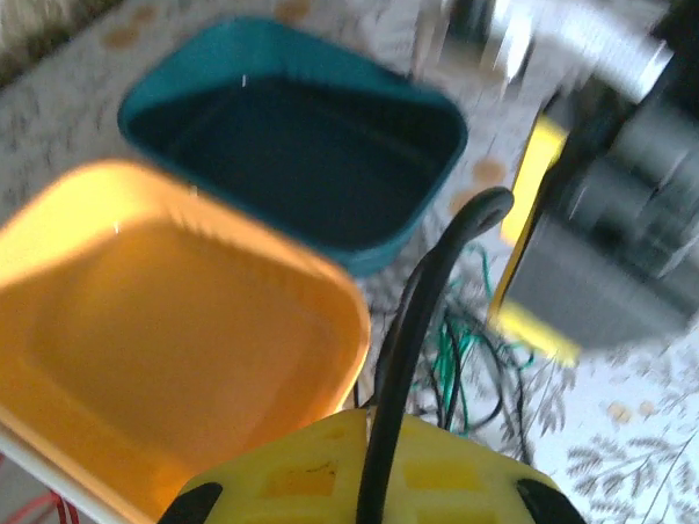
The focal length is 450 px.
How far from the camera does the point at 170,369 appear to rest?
1.015 ft

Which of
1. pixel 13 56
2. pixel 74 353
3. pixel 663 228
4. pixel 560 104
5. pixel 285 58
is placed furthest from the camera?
pixel 13 56

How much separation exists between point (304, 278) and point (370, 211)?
95mm

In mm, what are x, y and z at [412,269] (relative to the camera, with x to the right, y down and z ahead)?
(47, 6, 341)

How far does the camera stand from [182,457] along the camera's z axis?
0.283 m

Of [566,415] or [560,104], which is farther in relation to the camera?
[566,415]

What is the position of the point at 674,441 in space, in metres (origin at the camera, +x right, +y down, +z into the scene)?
(0.207, 0.114, 0.278)

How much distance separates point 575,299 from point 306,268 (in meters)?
0.174

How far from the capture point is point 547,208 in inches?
5.24

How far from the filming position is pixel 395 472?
0.066 m

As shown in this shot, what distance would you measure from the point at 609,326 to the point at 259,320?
235 mm

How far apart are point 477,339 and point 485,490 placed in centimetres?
26.4

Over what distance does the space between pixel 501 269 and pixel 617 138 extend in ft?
0.726

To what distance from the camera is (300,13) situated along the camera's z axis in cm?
48.4

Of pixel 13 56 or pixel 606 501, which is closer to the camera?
pixel 606 501

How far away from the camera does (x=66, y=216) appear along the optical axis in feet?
1.051

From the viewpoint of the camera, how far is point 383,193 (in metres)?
0.370

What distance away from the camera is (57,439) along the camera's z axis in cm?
24.0

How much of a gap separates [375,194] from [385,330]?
0.379ft

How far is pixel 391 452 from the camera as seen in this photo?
5.9cm

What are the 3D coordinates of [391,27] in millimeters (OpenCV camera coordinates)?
(43, -244, 469)

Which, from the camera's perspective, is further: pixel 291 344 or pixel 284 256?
pixel 291 344

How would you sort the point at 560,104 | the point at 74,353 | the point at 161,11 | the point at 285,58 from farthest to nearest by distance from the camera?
the point at 161,11 > the point at 285,58 > the point at 74,353 > the point at 560,104
